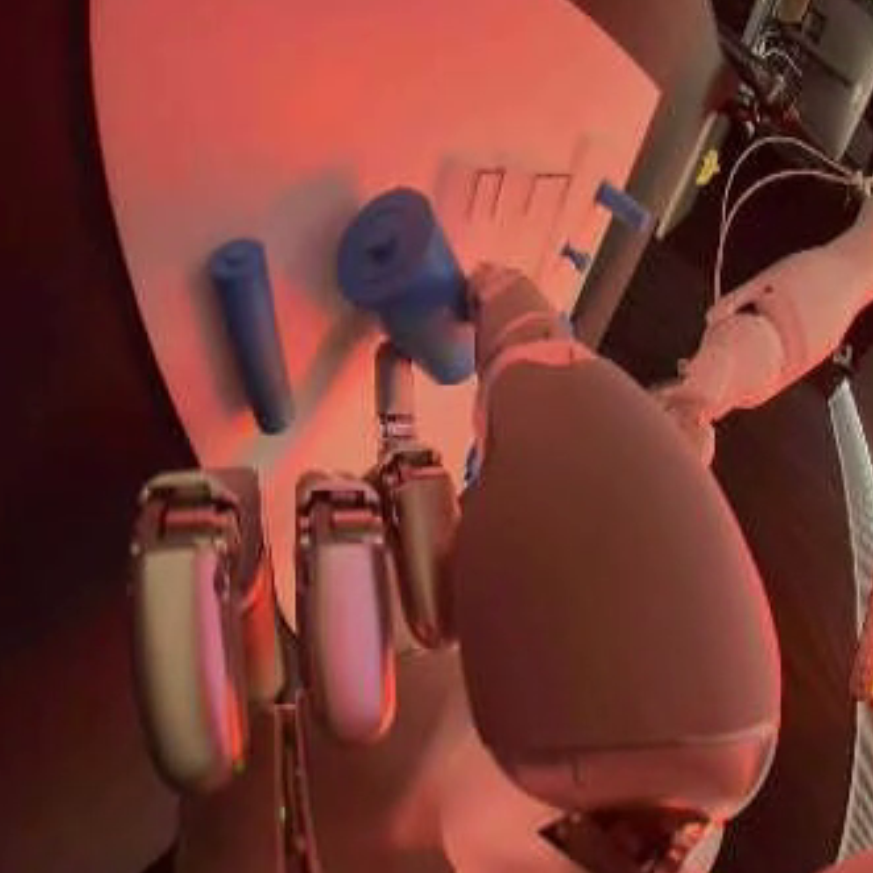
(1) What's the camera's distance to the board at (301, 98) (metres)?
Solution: 0.067 metres
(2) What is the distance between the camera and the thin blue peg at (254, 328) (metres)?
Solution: 0.077 metres
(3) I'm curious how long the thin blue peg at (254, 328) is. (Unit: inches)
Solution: 1.9 inches
